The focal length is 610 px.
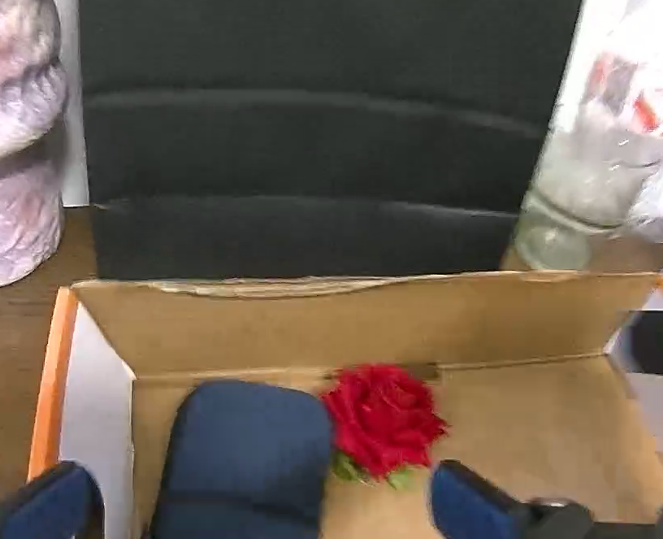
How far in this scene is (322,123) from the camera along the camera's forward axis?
0.310 metres

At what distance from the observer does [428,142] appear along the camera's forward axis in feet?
1.067

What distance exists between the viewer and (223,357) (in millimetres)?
290

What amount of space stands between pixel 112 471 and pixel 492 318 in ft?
0.663

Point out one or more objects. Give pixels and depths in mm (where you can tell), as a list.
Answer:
- navy blue case (244,467): 239 mm
- red rose (383,429): 270 mm
- glass jar (565,205)
- black paper bag (331,18): 277 mm
- open cardboard box (346,304): 286 mm

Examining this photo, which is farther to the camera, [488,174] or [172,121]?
[488,174]

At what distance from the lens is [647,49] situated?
1.309 ft

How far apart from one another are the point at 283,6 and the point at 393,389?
18.7 centimetres

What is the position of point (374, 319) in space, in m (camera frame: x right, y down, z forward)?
(0.021, 0.024, 0.296)

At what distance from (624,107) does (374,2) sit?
0.776 feet

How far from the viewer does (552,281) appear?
30.5 cm

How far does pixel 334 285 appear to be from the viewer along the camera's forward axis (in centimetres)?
27.8

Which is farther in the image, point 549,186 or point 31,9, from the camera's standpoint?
point 549,186

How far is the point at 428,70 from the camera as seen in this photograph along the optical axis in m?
0.299

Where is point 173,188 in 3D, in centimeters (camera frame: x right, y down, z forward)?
(-8.4, -4.4, 31.7)

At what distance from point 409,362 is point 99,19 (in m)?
0.233

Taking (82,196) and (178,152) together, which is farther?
(82,196)

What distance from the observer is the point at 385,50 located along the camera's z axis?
0.291 m
